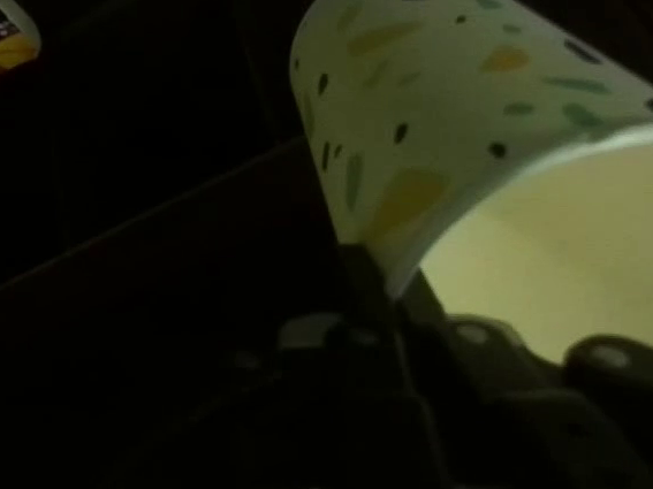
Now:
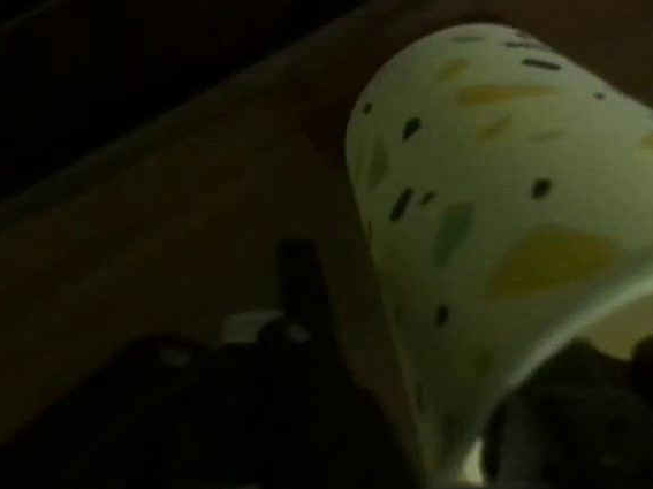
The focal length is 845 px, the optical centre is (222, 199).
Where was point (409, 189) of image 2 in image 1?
moved
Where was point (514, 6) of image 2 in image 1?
hidden
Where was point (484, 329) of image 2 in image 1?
on the gripper
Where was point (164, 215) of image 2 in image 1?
hidden
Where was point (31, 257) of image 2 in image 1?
hidden
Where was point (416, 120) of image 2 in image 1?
moved
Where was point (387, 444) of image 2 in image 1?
on the gripper
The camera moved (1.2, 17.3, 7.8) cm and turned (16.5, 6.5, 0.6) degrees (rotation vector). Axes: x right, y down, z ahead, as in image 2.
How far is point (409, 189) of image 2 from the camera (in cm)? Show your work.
Match in image 1: it moved, so can't triangulate
Estimated depth ≈ 16.3 cm
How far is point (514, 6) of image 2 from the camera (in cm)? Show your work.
Match in image 1: hidden, so can't triangulate
Estimated depth ≈ 20.9 cm
